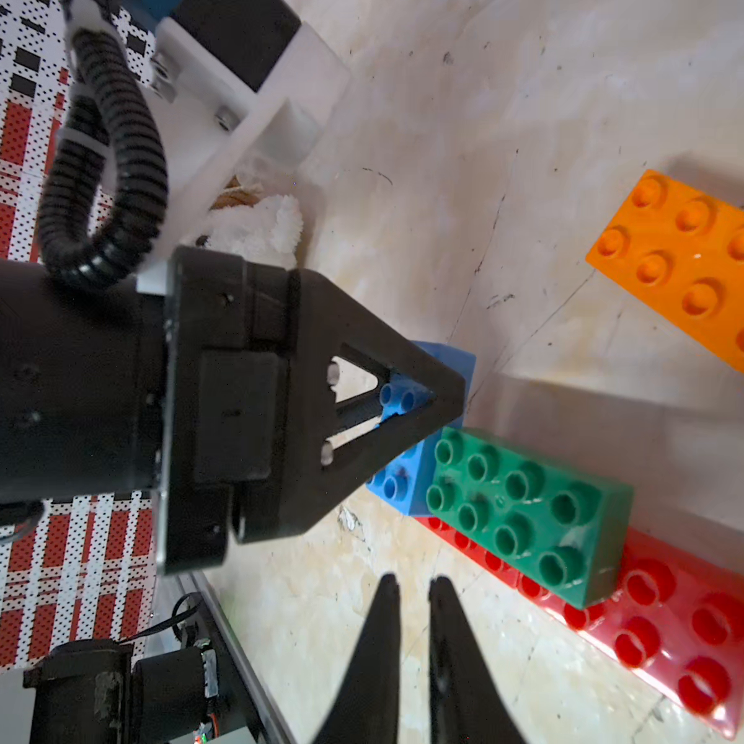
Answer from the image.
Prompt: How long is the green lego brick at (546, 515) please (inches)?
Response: 2.5 inches

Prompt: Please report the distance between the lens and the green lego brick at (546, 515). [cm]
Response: 12.7 centimeters

